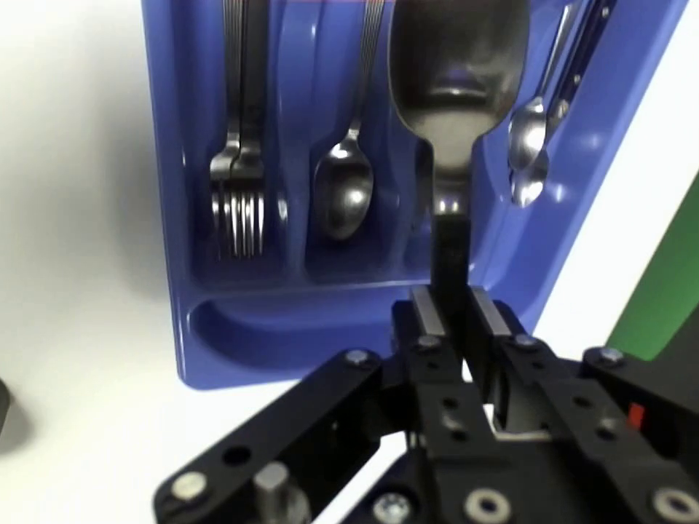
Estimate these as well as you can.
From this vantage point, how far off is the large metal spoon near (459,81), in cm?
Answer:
~15 centimetres
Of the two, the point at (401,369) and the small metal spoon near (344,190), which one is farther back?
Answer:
the small metal spoon near (344,190)
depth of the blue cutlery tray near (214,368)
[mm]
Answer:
~338 millimetres
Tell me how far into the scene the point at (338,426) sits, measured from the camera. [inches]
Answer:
~4 inches
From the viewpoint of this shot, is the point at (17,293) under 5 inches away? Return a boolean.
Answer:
false
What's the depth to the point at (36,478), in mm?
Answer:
~423 millimetres
